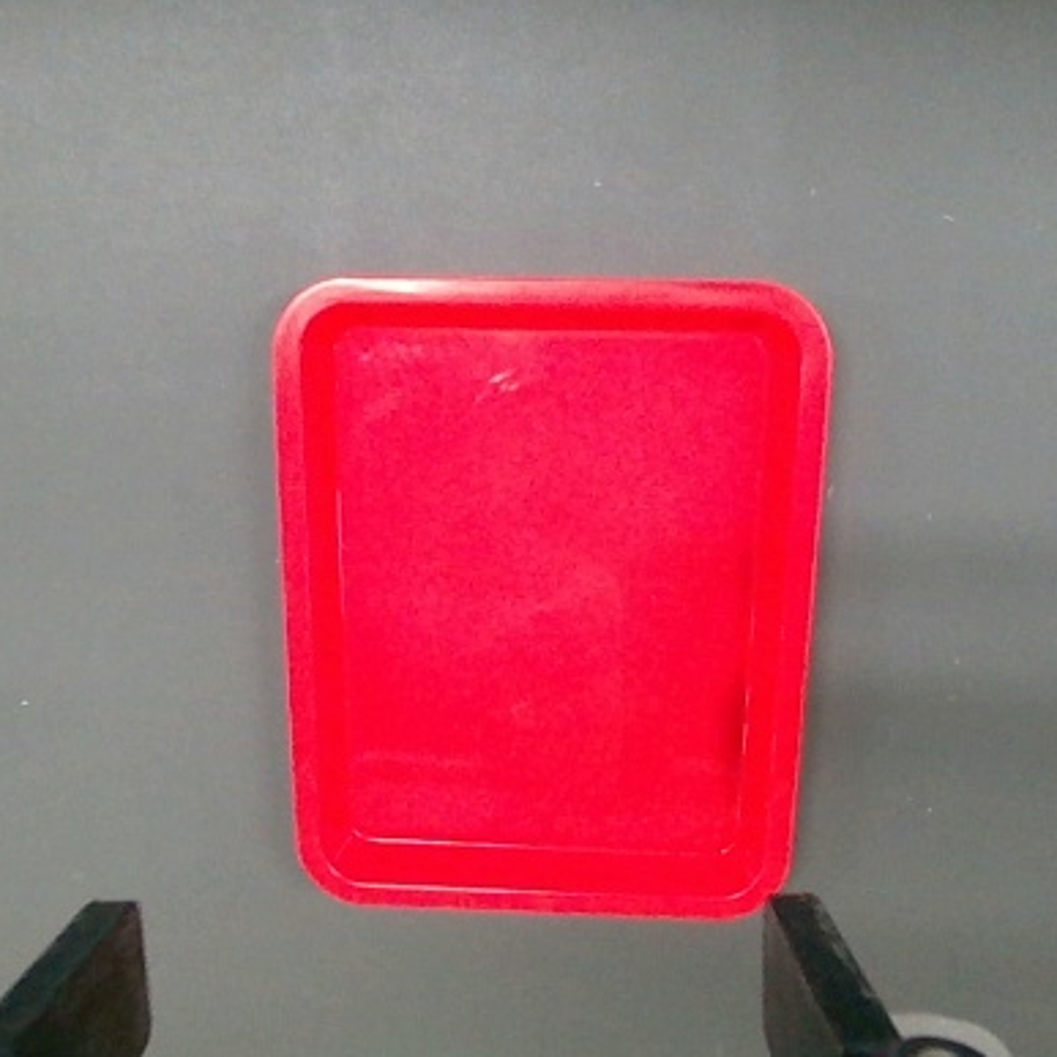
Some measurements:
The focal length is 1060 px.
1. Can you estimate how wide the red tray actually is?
approximately 10.3 in
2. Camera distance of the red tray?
approximately 21.2 in
